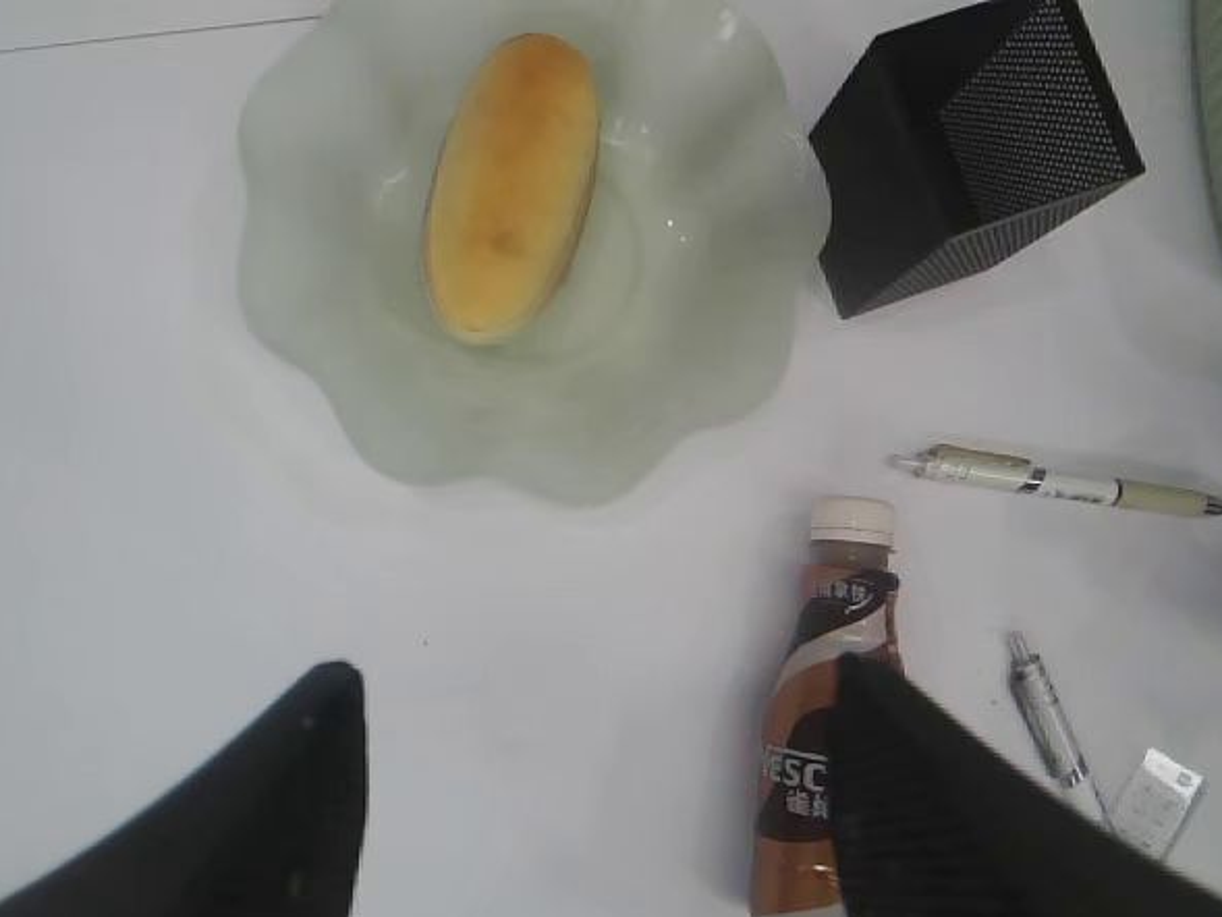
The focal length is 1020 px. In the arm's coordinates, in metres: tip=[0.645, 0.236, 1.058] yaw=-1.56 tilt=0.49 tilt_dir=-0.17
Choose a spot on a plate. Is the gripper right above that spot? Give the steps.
Plate: pixel (332, 272)
Going straight down, the gripper lands at: (520, 623)
Offset right in the image ~ -0.076 m
Offset up in the image ~ 0.135 m
Image right, in the arm's axes = (cos(yaw), sin(yaw)) = (cos(-1.56), sin(-1.56)) = (0.011, -1.000)
Image up, in the arm's axes = (-sin(yaw), cos(yaw)) = (1.000, 0.011)
Move = offset right * image right + offset up * image up = -0.076 * (0.011, -1.000) + 0.135 * (1.000, 0.011) = (0.134, 0.077) m
Target = tip + move = (0.645, 0.236) + (0.134, 0.077) = (0.779, 0.313) m
Length of the move = sqrt(0.134**2 + 0.077**2) = 0.155 m
Lined up (within 0.02 m)? 0.155 >= 0.02, so no
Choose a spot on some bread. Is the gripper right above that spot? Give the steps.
Bread: pixel (511, 183)
Going straight down, the gripper lands at: (520, 623)
Offset right in the image ~ -0.007 m
Offset up in the image ~ 0.156 m
Image right, in the arm's axes = (cos(yaw), sin(yaw)) = (cos(-1.56), sin(-1.56)) = (0.011, -1.000)
Image up, in the arm's axes = (-sin(yaw), cos(yaw)) = (1.000, 0.011)
Move = offset right * image right + offset up * image up = -0.007 * (0.011, -1.000) + 0.156 * (1.000, 0.011) = (0.156, 0.009) m
Target = tip + move = (0.645, 0.236) + (0.156, 0.009) = (0.801, 0.245) m
Length of the move = sqrt(0.156**2 + 0.009**2) = 0.156 m
Lined up (within 0.02 m)? 0.156 >= 0.02, so no
